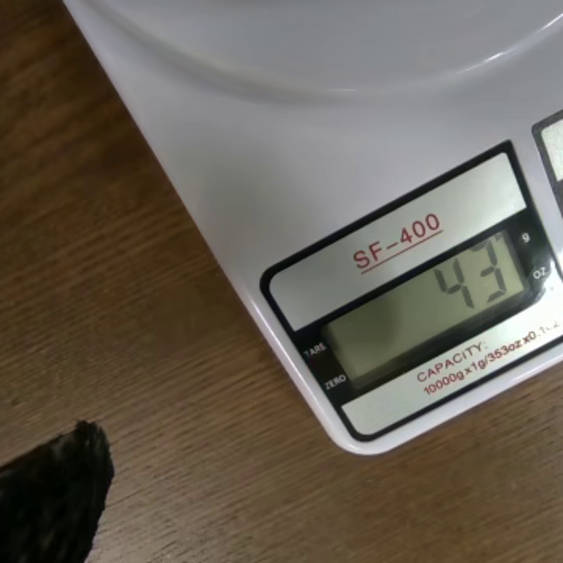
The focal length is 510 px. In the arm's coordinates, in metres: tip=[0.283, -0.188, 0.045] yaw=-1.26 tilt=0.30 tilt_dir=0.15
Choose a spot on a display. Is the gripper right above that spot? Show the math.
Display: at (462, 290)
Spot straight below the gripper: (346, 389)
Gap right in the image ≈ 0.028 m
Gap up in the image ≈ 0.027 m
Image right, in the arm's axes = (cos(yaw), sin(yaw)) = (cos(-1.26), sin(-1.26)) = (0.306, -0.952)
Image up, in the arm's axes = (-sin(yaw), cos(yaw)) = (0.952, 0.306)
Move = gap right * image right + gap up * image up = 0.028 * (0.306, -0.952) + 0.027 * (0.952, 0.306) = (0.034, -0.018) m
New position = tip + move = (0.283, -0.188) + (0.034, -0.018) = (0.317, -0.206) m
Length of the move = sqrt(0.034^2 + (-0.018)^2) = 0.038 m
Lined up (within 0.02 m)? 0.038 >= 0.02, so no
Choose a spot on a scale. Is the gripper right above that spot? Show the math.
Scale: at (473, 172)
Spot straight below the gripper: (346, 389)
Gap right in the image ≈ 0.028 m
Gap up in the image ≈ 0.056 m
Image right, in the arm's axes = (cos(yaw), sin(yaw)) = (cos(-1.26), sin(-1.26)) = (0.306, -0.952)
Image up, in the arm's axes = (-sin(yaw), cos(yaw)) = (0.952, 0.306)
Move = gap right * image right + gap up * image up = 0.028 * (0.306, -0.952) + 0.056 * (0.952, 0.306) = (0.062, -0.010) m
New position = tip + move = (0.283, -0.188) + (0.062, -0.010) = (0.345, -0.198) m
Length of the move = sqrt(0.062^2 + (-0.010)^2) = 0.063 m
Lined up (within 0.02 m)? 0.063 >= 0.02, so no
